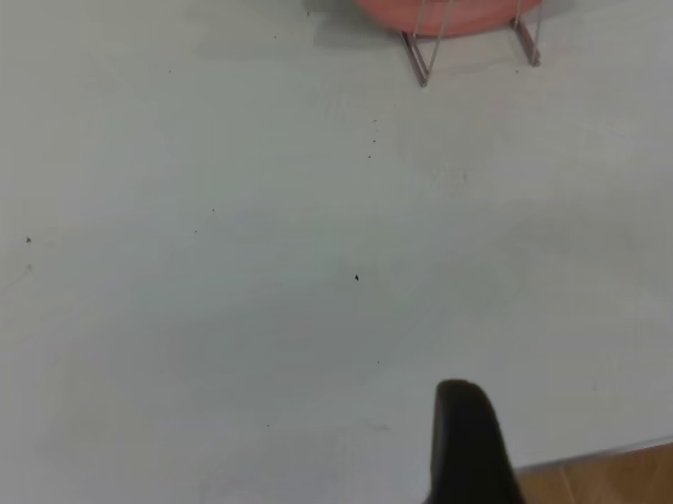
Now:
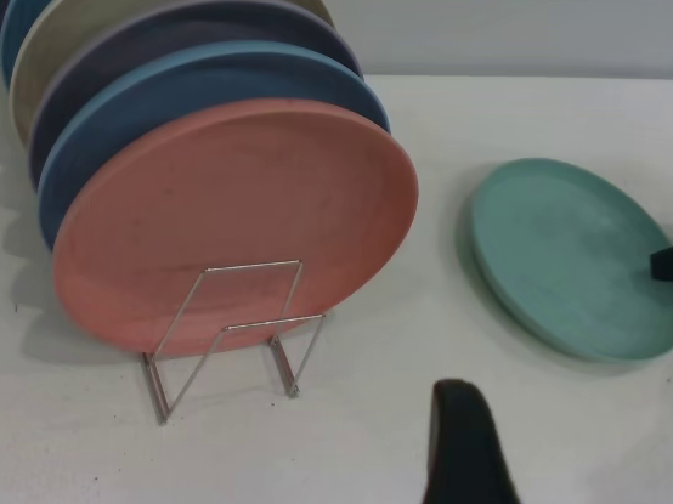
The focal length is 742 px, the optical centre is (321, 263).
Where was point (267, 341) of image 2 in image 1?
[511, 23]
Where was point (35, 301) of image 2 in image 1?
[321, 8]
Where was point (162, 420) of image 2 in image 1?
[422, 83]
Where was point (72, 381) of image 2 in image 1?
[352, 60]
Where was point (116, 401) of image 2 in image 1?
[386, 71]
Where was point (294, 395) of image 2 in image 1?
[536, 63]
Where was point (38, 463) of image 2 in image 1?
[333, 111]
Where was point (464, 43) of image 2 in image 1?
out of view
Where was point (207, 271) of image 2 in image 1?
out of view
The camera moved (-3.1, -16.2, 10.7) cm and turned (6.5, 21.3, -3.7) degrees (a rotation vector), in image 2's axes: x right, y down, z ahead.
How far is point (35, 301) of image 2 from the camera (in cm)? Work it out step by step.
Match in image 1: (321, 8)
Lens distortion: small
With the camera's turn undone = (321, 8) rotated by (-6.5, -21.3, 3.7) degrees = (52, 77)
Shift in y = 77 - 301 = -224 px
Pixels from centre = 77 - 263 = -186 px
Depth = (focal length · move down - pixels from centre · move ahead) / shift = (742 · (-16.2) - (-186) · 10.7) / (-224) = (-12020.4 - (-1990.2)) / (-224) = -10030.2 / (-224) = 44.8 cm
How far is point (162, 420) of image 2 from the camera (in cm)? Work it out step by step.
Match in image 1: (422, 83)
Lens distortion: small
With the camera's turn undone = (422, 83) rotated by (-6.5, -21.3, 3.7) degrees = (152, 167)
Shift in y = 167 - 420 = -253 px
Pixels from centre = 167 - 263 = -96 px
Depth = (focal length · move down - pixels from centre · move ahead) / shift = (742 · (-16.2) - (-96) · 10.7) / (-253) = (-12020.4 - (-1027.2)) / (-253) = -10993.2 / (-253) = 43.5 cm
